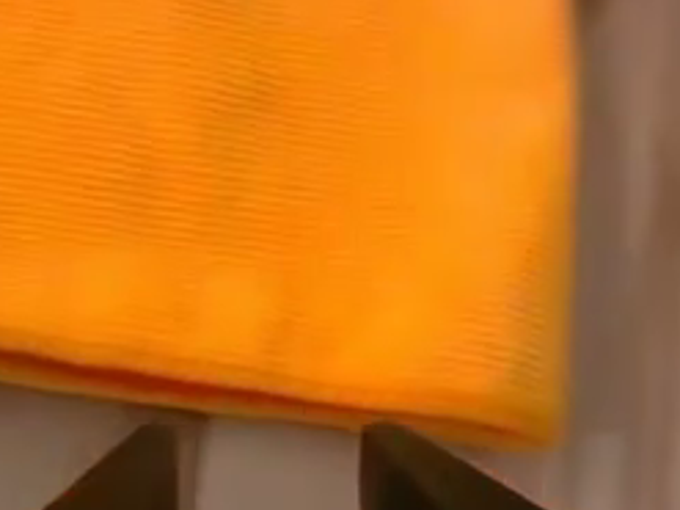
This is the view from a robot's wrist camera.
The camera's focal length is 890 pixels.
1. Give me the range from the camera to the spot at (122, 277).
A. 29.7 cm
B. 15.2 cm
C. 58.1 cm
B
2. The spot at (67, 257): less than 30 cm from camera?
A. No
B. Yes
B
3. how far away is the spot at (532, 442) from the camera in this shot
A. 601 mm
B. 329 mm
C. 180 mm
C
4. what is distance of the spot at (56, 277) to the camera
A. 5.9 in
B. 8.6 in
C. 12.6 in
A
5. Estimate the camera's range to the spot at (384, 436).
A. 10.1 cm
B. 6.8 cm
A
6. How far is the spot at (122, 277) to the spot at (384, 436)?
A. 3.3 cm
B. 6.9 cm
B
